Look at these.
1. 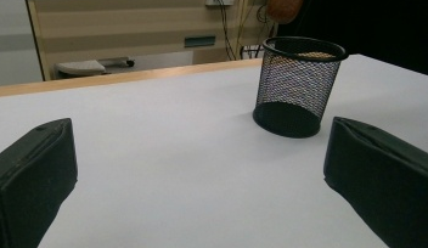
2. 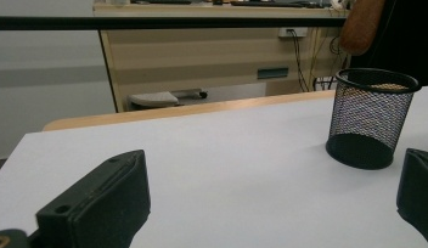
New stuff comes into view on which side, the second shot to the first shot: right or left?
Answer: right
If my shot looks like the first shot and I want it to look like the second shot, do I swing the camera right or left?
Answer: left
